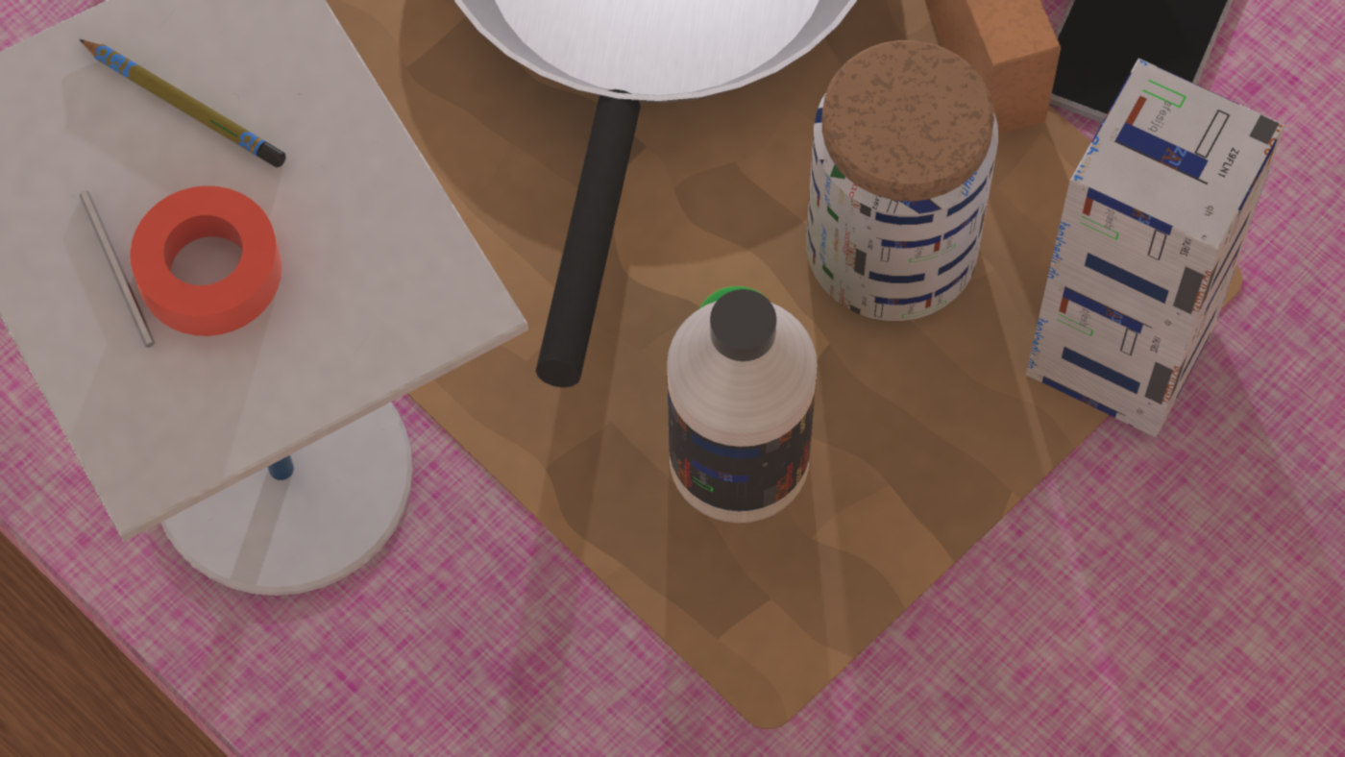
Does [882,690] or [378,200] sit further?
[882,690]

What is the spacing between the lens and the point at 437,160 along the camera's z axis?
160.6 centimetres

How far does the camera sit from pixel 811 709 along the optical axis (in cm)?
148.1

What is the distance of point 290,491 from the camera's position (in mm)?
1522

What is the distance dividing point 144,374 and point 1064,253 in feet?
1.421

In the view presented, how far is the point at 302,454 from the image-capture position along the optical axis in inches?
60.25

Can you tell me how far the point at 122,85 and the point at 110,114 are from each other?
0.57 inches

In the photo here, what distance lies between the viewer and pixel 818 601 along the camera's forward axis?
4.928 ft

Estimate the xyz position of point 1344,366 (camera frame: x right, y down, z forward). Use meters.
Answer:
(0.337, -0.006, 1.555)

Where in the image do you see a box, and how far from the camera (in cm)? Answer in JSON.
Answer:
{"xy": [1149, 245], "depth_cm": 137.8}

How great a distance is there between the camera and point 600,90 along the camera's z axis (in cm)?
157.0

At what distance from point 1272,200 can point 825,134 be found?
276mm

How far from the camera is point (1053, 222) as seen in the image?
5.209ft

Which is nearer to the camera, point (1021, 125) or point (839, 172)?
point (839, 172)

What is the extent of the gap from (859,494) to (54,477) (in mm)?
398

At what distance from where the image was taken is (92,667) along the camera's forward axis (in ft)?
7.860

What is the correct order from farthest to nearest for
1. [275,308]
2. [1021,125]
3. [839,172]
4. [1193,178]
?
[1021,125] → [839,172] → [1193,178] → [275,308]

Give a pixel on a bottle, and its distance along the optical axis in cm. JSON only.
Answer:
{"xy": [741, 407], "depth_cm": 141.3}

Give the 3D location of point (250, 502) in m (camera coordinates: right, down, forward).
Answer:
(-0.207, 0.061, 1.520)
